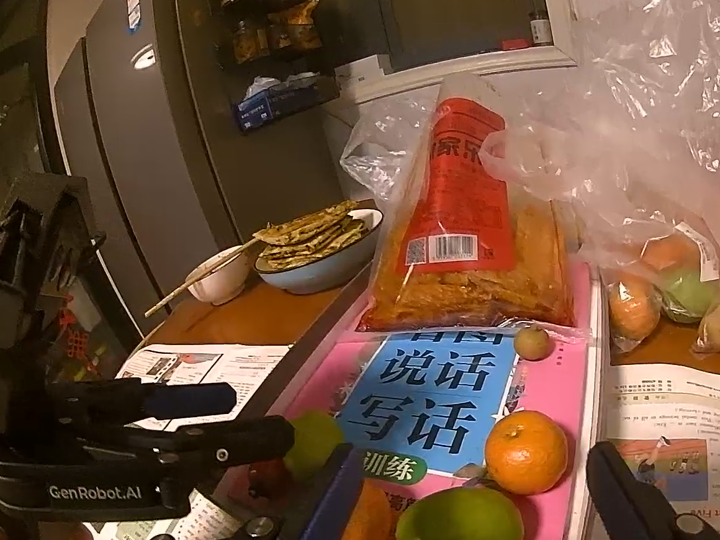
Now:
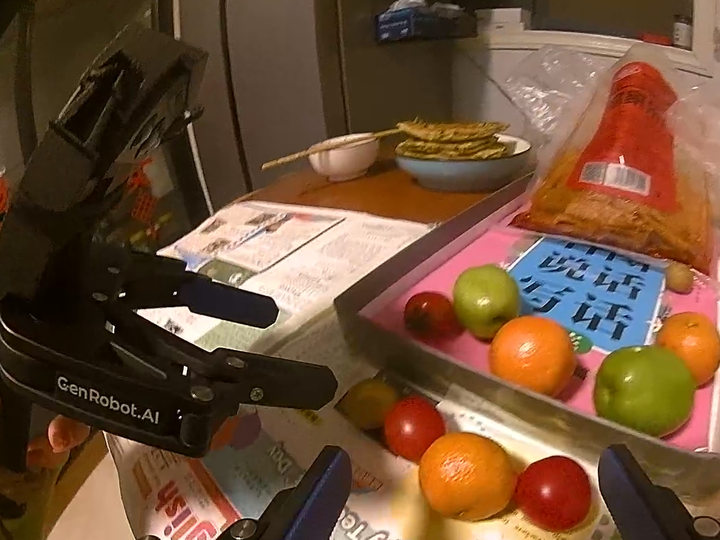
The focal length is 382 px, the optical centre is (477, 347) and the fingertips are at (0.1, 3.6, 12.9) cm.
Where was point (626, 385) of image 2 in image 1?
out of view
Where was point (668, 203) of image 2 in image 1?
[503, 258]
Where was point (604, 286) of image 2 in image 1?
[446, 382]
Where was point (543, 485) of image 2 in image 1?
out of view
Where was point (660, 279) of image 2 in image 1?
[513, 349]
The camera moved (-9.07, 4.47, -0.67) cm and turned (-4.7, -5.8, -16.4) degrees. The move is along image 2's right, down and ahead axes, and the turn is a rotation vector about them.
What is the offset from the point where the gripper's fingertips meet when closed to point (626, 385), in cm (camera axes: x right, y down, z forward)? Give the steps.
Same point in image 1: out of view, so can't triangulate
Estimated depth ~ 14.6 cm
Right of the camera ~ 6.0 cm
Down from the camera ~ 1.5 cm
Offset = (right, down, depth) - fingertips = (6.0, 1.5, 14.6) - (0.1, 3.6, 12.9) = (5.9, -2.1, 1.7) cm
Would closing now pinch that exact spot? no
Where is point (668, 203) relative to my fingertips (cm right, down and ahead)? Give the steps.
Same point in image 1: (503, 258)
Lens distortion: too large to triangulate
Estimated depth ~ 27.2 cm
Right of the camera ~ 15.8 cm
Down from the camera ~ -12.0 cm
Offset = (right, down, depth) - fingertips = (15.8, -12.0, 27.2) - (0.1, 3.6, 12.9) = (15.7, -15.6, 14.3) cm
Would closing now pinch that exact spot? no
